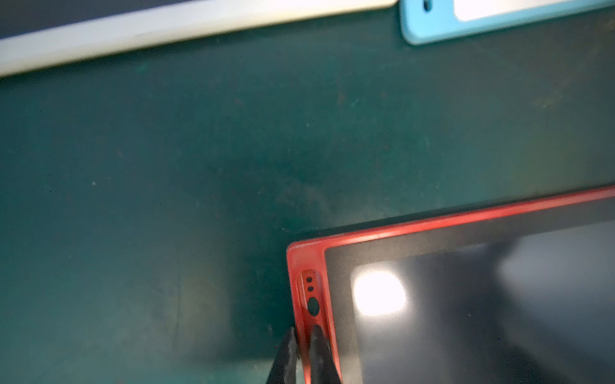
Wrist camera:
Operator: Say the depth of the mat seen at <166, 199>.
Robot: The z-distance from the camera to the mat seen at <166, 199> is 8.3 centimeters.
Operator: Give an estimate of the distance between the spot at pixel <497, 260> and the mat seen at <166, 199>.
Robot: Going straight from the spot at pixel <497, 260> to the mat seen at <166, 199> covers 13.3 centimeters.
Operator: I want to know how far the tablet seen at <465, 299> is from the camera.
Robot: In this image, the depth of the tablet seen at <465, 299> is roughly 8.9 centimeters.
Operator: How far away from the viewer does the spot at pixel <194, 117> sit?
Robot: The scene depth at the spot at pixel <194, 117> is 7.8 centimeters.
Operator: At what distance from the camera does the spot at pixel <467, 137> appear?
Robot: The image puts the spot at pixel <467, 137> at a depth of 8.2 centimeters.
